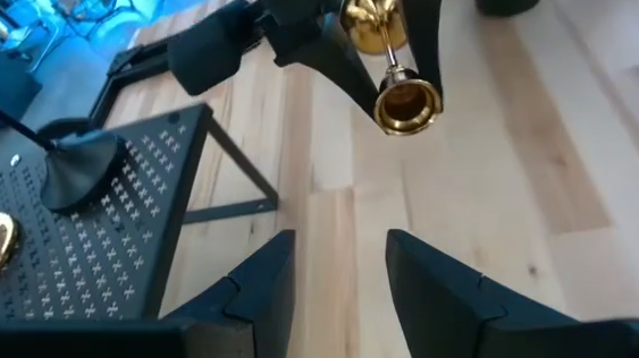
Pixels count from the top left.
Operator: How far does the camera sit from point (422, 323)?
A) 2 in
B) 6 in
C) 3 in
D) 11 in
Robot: C) 3 in
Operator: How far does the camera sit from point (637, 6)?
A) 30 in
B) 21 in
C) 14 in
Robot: C) 14 in
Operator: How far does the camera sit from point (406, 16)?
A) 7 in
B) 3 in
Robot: A) 7 in
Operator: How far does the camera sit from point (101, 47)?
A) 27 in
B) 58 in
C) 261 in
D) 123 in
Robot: D) 123 in
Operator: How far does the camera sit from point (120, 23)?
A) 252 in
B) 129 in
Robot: B) 129 in
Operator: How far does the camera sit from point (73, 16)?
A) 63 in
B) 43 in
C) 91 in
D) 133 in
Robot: D) 133 in
